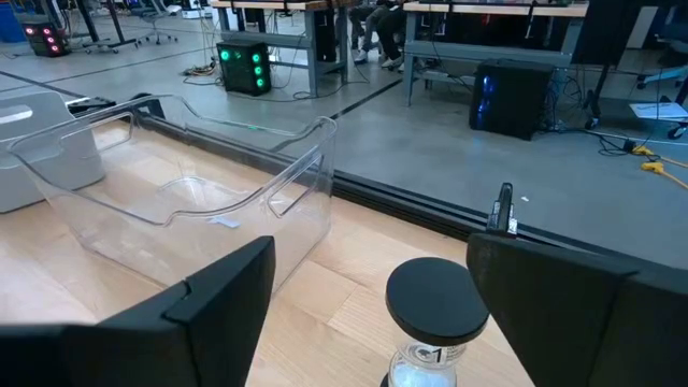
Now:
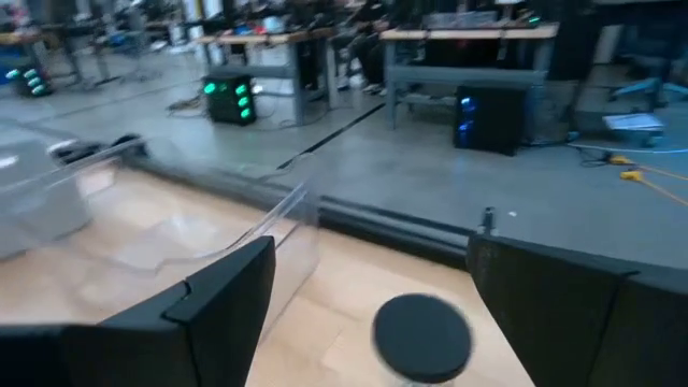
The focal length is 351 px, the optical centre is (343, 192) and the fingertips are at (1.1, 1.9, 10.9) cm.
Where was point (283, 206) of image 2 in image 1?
[293, 170]
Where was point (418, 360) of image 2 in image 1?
[432, 322]
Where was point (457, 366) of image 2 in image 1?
[470, 331]
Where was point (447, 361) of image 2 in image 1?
[459, 326]
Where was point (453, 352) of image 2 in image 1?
[465, 318]
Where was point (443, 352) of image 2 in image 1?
[455, 318]
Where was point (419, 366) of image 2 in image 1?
[433, 327]
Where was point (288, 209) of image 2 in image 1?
[298, 173]
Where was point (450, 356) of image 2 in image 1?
[463, 321]
